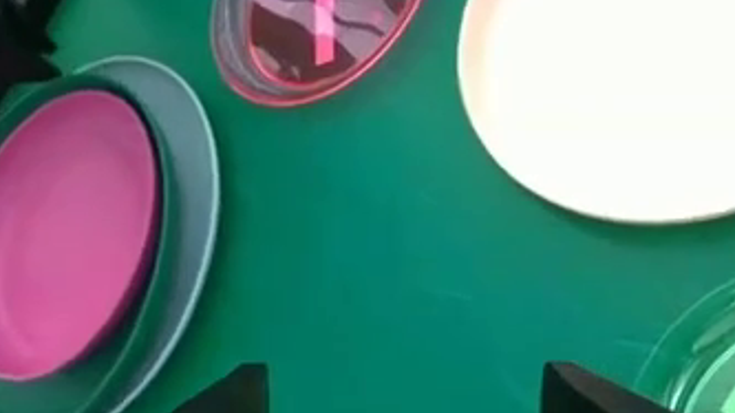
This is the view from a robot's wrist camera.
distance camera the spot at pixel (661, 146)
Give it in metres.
~0.304 m
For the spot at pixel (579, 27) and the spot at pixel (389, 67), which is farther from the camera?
the spot at pixel (389, 67)
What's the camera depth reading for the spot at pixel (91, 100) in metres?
~0.480 m
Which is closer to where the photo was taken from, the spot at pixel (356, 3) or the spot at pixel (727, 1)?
the spot at pixel (727, 1)
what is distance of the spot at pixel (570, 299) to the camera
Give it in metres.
~0.307 m
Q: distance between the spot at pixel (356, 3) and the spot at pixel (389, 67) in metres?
~0.052 m
